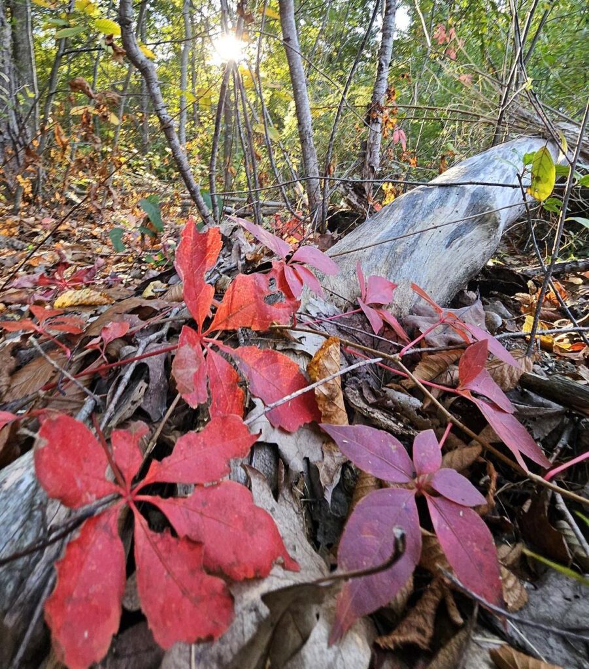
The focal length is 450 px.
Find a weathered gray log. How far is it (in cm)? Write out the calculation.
Position in the image: (438, 229)
Opposite edges: (333, 300), (556, 149)
Span in the image = sqrt((556 - 333)^2 + (300 - 149)^2) = 269 px
Actual span ≈ 60.0 cm
Distance from the camera = focal length * actual span / span in the image = 450 * 60.0 / 269 = 100.4 cm
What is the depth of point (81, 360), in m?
0.608
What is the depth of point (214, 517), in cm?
32.9
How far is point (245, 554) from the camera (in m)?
0.326
